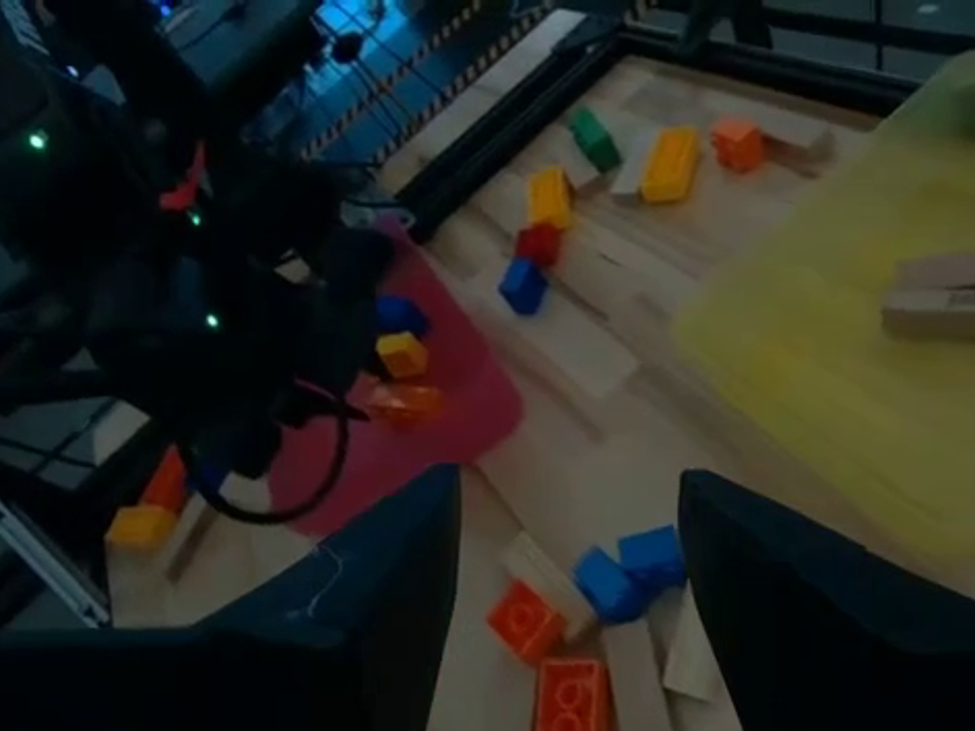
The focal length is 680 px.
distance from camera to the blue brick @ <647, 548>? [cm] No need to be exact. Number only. 35
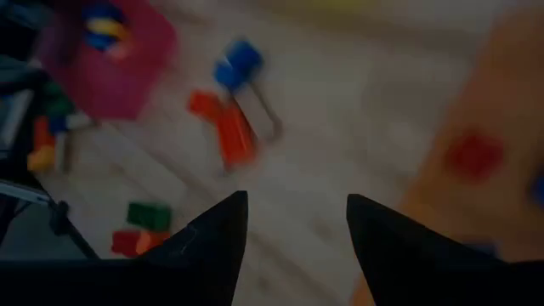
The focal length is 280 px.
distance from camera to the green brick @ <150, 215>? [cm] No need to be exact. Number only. 38
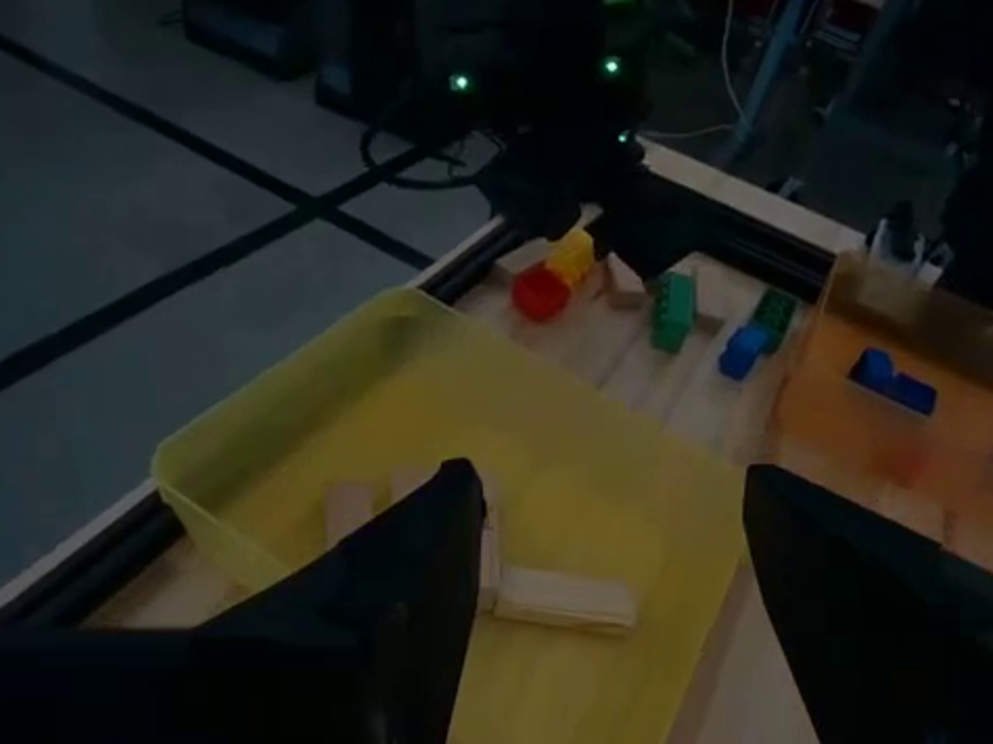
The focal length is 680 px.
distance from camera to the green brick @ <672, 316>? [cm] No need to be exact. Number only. 52
